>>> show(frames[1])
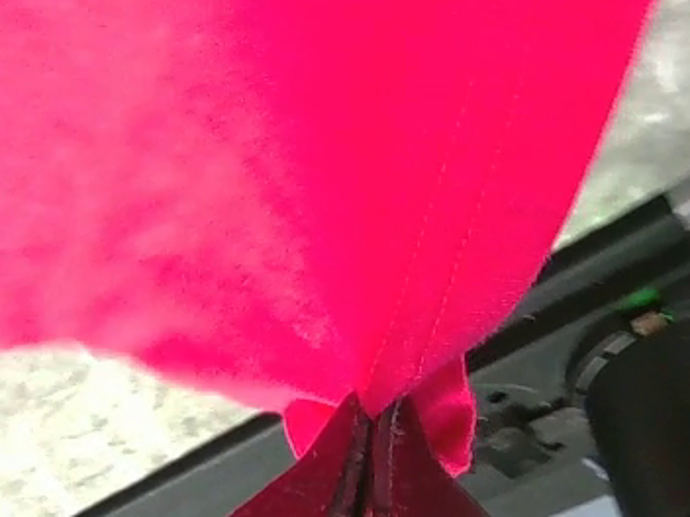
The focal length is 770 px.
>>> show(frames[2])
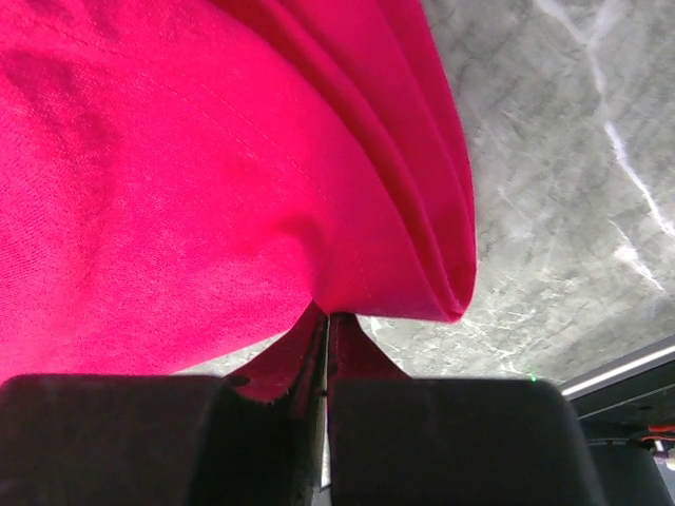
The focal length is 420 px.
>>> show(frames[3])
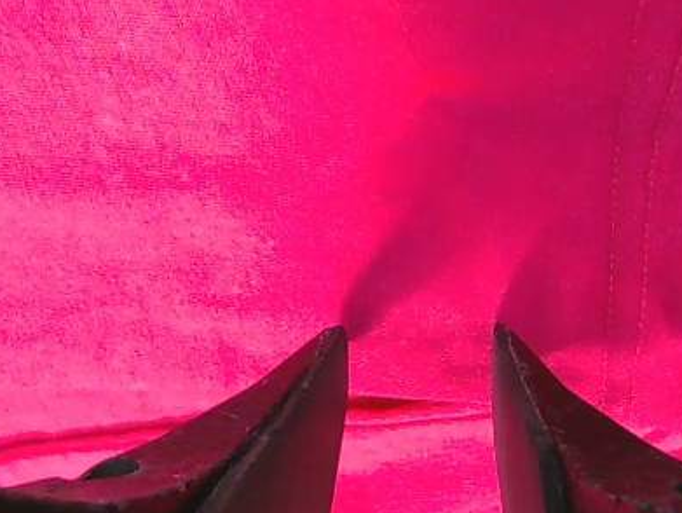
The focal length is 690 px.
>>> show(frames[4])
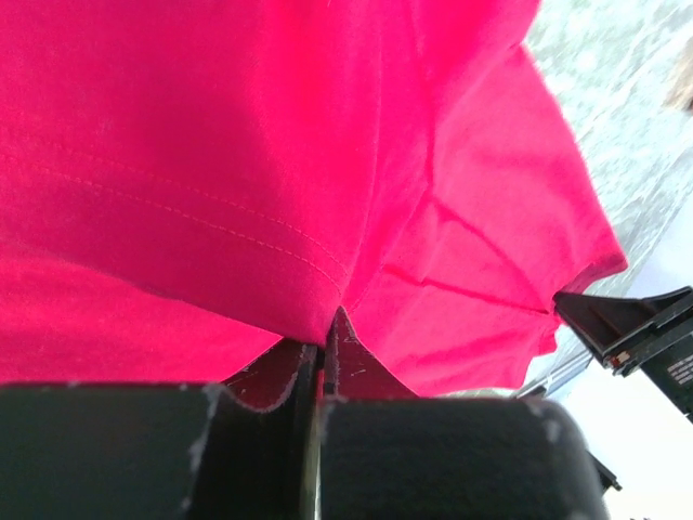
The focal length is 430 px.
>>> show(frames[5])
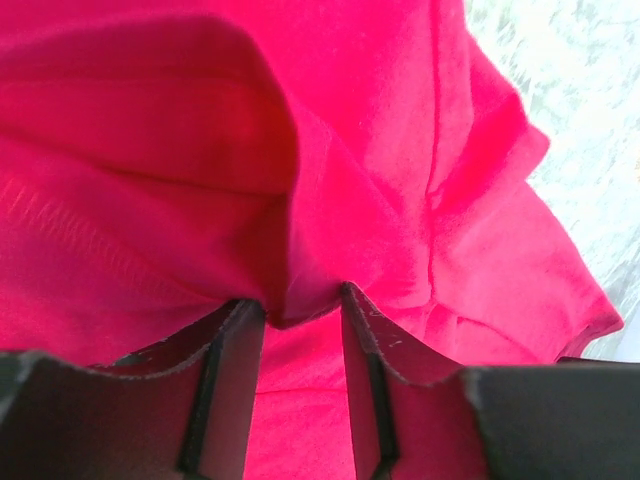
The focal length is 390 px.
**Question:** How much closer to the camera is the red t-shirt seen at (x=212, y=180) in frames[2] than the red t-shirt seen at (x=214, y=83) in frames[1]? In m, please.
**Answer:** 0.050 m

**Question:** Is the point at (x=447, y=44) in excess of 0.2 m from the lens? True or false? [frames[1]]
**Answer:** false

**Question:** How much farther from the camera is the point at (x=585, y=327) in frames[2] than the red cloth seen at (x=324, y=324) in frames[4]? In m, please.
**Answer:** 0.044 m

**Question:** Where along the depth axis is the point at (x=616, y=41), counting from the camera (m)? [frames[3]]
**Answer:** about 0.105 m

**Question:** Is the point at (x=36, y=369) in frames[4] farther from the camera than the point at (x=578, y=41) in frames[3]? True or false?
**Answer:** true

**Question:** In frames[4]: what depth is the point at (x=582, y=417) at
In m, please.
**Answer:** about 0.850 m

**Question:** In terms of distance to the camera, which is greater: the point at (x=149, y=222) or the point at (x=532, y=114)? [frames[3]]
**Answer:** the point at (x=149, y=222)

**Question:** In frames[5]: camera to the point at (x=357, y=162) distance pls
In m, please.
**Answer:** about 0.147 m

